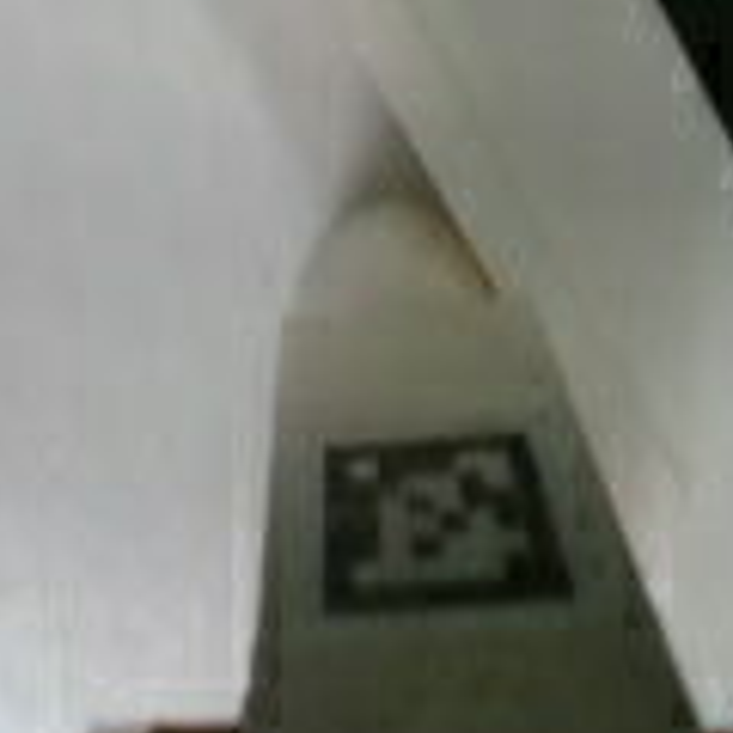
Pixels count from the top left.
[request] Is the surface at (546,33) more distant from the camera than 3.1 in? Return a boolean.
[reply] True
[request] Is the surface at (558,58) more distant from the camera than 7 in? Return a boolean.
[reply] False
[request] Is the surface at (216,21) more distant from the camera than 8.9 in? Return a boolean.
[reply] False
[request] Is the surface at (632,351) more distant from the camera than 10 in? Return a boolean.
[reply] False
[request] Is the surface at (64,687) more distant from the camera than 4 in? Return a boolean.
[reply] True
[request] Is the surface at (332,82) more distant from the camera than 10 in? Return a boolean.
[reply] False
